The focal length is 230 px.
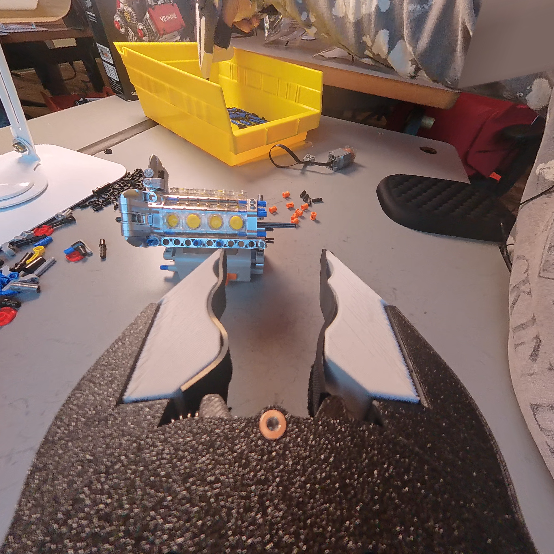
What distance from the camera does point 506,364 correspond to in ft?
0.647

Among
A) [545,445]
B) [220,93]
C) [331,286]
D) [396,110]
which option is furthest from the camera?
[396,110]

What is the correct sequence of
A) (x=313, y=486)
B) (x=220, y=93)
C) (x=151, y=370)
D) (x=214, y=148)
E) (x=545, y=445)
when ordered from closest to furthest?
(x=313, y=486) < (x=151, y=370) < (x=545, y=445) < (x=220, y=93) < (x=214, y=148)

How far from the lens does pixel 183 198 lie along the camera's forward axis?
183 mm

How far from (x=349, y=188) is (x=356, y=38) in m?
0.210

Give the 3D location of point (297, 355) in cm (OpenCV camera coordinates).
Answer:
(1.6, 6.2, 18.5)

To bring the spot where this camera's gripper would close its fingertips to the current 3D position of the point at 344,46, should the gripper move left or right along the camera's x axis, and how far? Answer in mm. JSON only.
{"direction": "right", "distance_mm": 107}

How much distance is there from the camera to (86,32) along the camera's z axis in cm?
134.4

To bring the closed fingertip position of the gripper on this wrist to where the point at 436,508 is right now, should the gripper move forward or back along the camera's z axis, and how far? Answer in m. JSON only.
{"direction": "back", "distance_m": 0.112}

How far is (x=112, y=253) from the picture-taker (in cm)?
23.2

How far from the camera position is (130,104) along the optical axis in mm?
493

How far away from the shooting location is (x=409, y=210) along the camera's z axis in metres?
0.304

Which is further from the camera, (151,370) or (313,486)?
(151,370)

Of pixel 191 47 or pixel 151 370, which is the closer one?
pixel 151 370

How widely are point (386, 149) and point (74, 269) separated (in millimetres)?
553

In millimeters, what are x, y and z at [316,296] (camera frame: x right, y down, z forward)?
(38, 19, 224)

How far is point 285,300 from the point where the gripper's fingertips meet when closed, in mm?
74

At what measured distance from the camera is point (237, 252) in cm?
19.9

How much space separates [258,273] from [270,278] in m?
0.014

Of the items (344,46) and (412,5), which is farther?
(344,46)

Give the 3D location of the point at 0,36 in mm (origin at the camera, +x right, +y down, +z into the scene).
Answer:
(-1268, -1103, 1066)

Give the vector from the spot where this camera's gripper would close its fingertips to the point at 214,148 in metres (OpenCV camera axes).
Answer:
(-0.098, -0.186, 0.211)

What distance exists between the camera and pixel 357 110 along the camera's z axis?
58.2 centimetres

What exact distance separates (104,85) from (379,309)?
237.1cm

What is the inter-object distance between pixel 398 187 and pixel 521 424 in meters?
0.294

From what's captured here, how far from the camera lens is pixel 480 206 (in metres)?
0.324

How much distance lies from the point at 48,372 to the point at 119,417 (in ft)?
0.525
